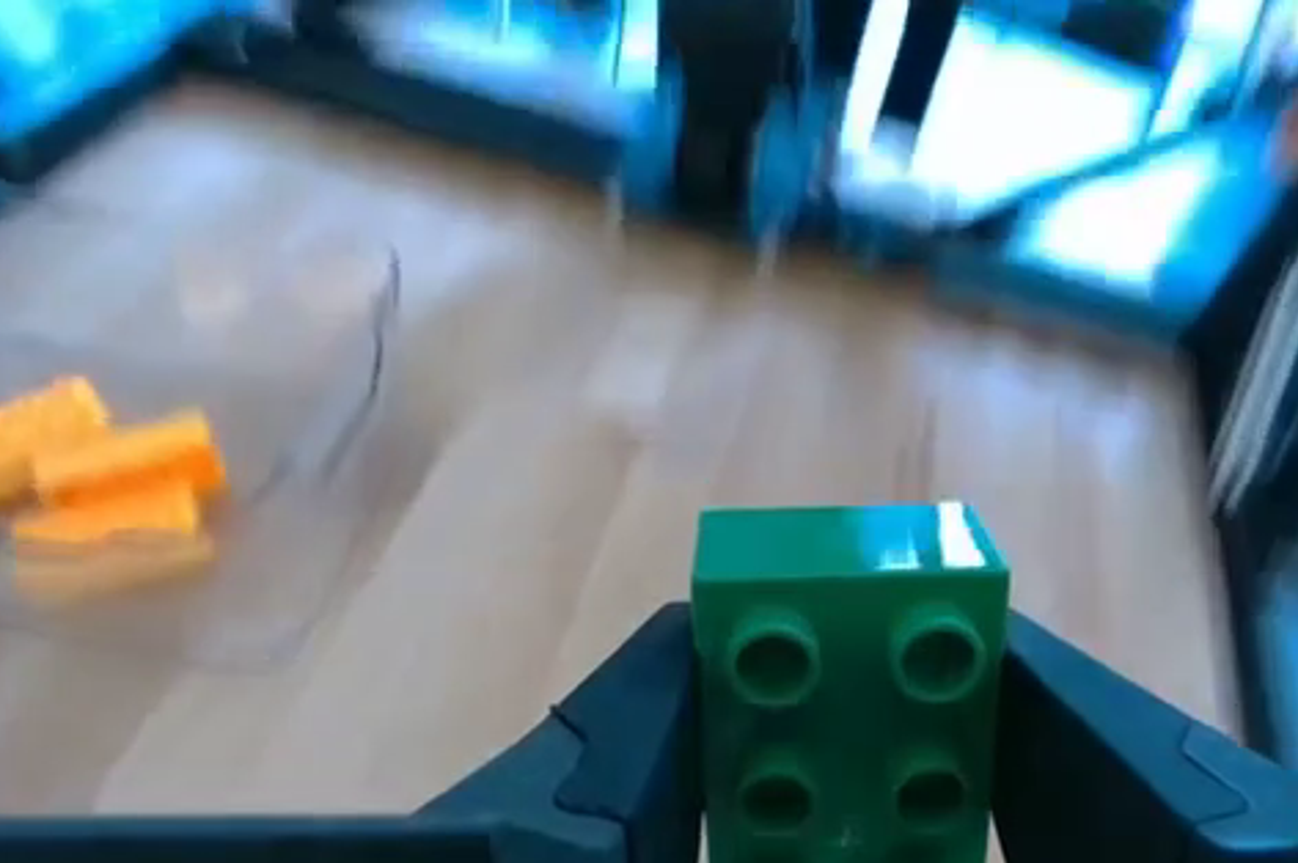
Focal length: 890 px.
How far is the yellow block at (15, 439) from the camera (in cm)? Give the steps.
Actual size ≈ 3.5 cm
Edge pixels: (3, 406), (30, 478)
Size in the image = √((30 - 3)² + (478 - 406)²) = 77 px
Distance = focal length × actual size / size in the image = 890 × 3.5 / 77 = 40.5 cm
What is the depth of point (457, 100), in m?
0.590
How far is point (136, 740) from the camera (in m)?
0.346
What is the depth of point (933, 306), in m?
0.580
